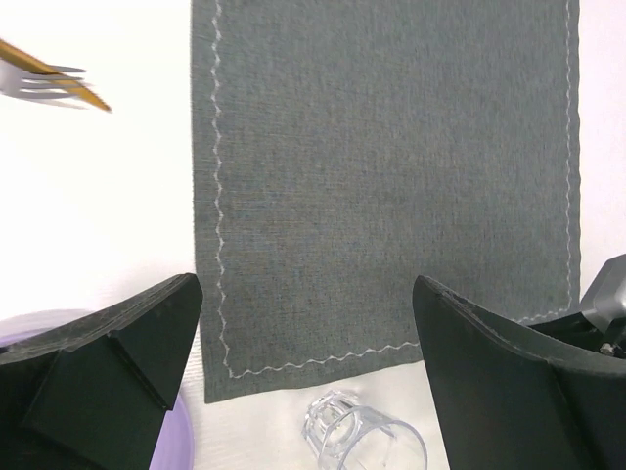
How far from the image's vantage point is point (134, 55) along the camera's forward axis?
0.980 feet

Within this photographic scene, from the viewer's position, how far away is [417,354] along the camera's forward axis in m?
0.407

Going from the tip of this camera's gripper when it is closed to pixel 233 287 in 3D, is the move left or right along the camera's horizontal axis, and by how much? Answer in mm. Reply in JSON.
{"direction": "left", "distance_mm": 68}

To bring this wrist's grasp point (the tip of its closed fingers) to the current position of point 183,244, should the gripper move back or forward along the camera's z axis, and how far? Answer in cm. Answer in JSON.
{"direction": "forward", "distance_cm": 16.5}

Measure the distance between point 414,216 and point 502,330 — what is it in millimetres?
324

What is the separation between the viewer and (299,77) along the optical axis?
35.4 centimetres

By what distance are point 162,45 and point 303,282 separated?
0.232 meters

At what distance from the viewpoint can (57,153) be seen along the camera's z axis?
27.9 centimetres

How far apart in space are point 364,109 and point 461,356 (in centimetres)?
32.5

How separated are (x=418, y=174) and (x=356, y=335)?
179 millimetres

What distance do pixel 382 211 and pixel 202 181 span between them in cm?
17.8

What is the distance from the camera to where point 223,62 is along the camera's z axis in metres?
0.326

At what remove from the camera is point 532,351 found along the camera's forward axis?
0.076m

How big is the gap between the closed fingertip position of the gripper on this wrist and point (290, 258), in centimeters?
20.3

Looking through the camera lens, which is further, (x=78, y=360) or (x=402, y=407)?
(x=402, y=407)

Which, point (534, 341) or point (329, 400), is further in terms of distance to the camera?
point (329, 400)

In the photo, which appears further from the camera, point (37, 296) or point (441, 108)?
point (441, 108)

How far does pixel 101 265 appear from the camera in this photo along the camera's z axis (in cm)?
29.1

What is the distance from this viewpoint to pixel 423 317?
5.30 inches

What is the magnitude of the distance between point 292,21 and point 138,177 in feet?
0.655

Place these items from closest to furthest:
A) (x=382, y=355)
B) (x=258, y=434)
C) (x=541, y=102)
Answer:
(x=258, y=434) < (x=382, y=355) < (x=541, y=102)

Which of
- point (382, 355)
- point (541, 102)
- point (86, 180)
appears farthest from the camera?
point (541, 102)

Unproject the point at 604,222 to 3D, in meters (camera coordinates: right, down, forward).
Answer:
(0.407, -0.023, 0.535)

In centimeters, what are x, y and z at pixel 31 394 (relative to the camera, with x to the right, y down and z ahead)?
(-4.8, 2.6, 6.3)

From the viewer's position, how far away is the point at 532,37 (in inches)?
18.72

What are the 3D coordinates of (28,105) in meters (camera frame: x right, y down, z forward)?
(-0.207, -0.096, 0.272)

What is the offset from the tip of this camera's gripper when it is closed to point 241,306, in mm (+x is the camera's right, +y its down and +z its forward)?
(-62, 43, 184)
